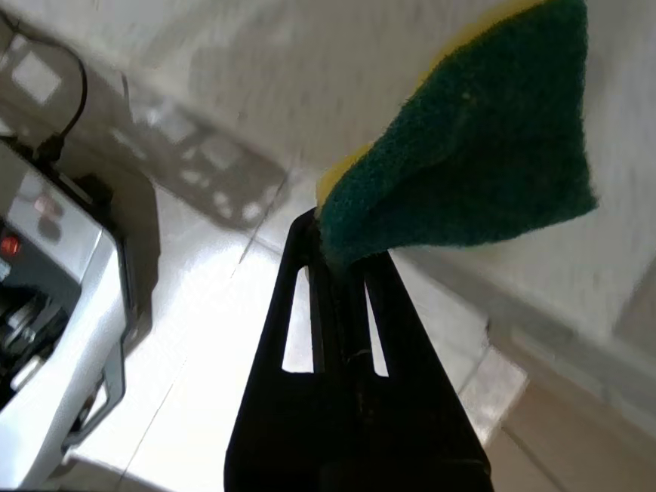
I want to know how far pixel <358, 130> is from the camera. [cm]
17.9 cm
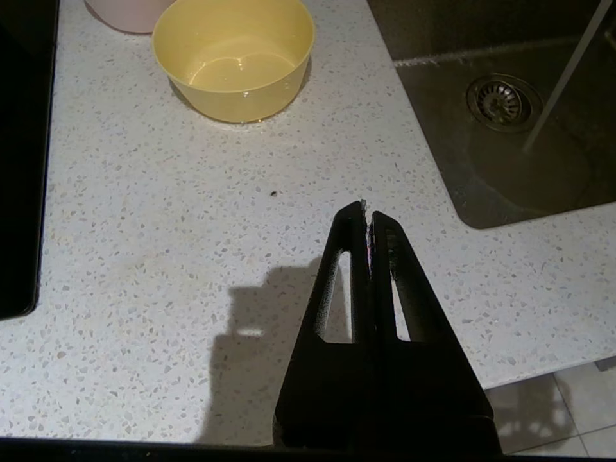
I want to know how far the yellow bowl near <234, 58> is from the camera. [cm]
35.3 cm
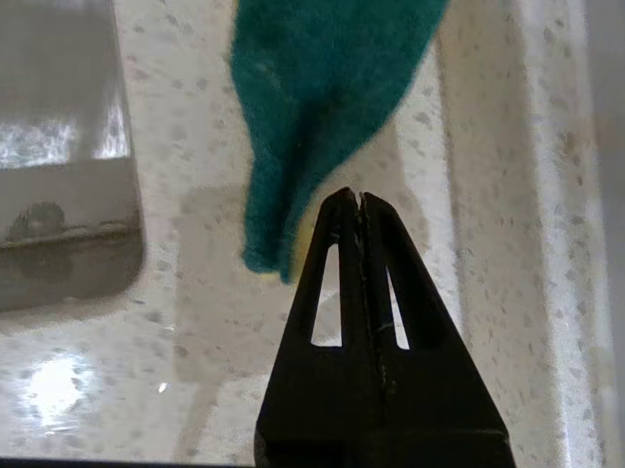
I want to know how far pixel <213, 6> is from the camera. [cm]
14.9 cm
